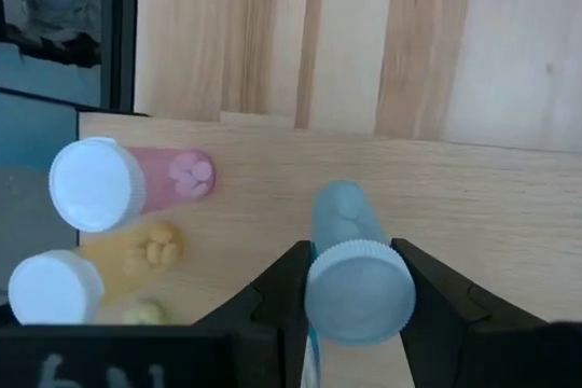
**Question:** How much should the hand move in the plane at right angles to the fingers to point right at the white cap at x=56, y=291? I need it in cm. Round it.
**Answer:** 9 centimetres to the left and 1 centimetre down.

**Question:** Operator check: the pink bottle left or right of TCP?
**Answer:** Left.

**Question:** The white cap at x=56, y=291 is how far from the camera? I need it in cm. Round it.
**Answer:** 10 centimetres.

